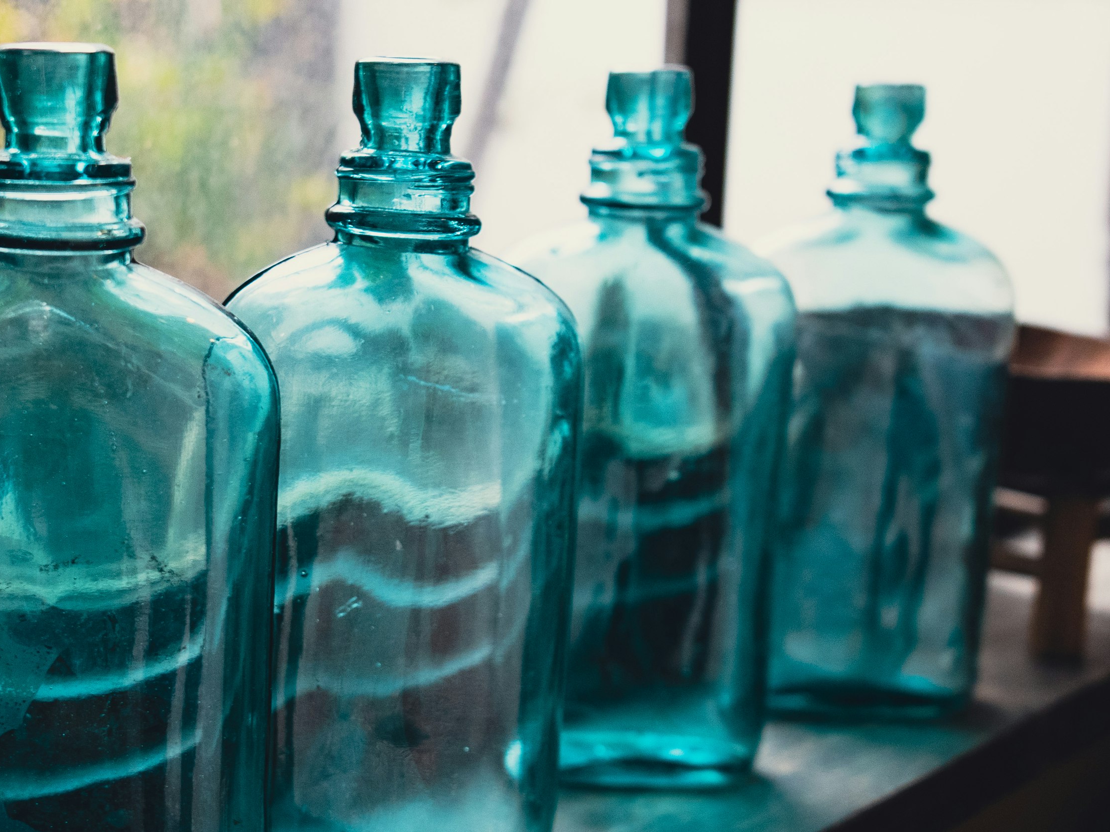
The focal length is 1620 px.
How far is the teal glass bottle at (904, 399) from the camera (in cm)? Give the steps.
Edge pixels: (888, 85), (888, 717)
Actual size ≈ 29.2 cm
Size in the image = 717 − 85 = 632 px
Depth = focal length × actual size / size in the image = 1620 × 29.2 / 632 = 74.8 cm
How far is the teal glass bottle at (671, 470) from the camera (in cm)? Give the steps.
Edge pixels: (635, 72), (703, 787)
Actual size ≈ 28.5 cm
Size in the image = √((703 − 635)² + (787 − 72)²) = 718 px
Depth = focal length × actual size / size in the image = 1620 × 28.5 / 718 = 64.3 cm
